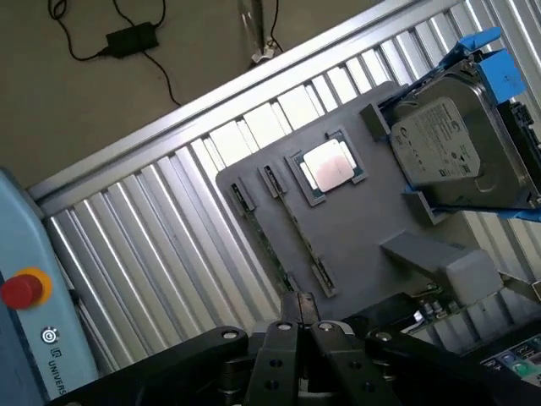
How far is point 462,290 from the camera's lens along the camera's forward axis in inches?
8.01

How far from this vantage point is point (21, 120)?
1.188 meters

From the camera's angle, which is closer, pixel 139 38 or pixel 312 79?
pixel 312 79

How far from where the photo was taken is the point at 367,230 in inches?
13.32

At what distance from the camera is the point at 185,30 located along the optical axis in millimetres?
1163

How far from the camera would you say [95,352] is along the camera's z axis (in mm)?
354

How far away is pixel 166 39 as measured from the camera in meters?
1.165

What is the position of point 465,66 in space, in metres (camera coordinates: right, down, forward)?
(0.114, -0.082, 0.192)

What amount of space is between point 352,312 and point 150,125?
0.283 metres

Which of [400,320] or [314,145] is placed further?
[314,145]

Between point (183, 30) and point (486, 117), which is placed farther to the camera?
point (183, 30)

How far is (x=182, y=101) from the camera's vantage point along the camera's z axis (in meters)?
1.170

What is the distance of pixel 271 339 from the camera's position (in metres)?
0.101

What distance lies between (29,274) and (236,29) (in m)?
1.103

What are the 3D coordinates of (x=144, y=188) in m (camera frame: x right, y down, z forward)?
(-0.133, -0.020, 0.353)

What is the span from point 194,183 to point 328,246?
15.2 centimetres

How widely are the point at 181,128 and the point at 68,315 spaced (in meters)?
0.214

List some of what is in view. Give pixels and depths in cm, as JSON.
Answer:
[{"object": "table", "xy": [152, 245], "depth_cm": 35.1}, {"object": "grey holder", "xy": [355, 229], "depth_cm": 33.8}]
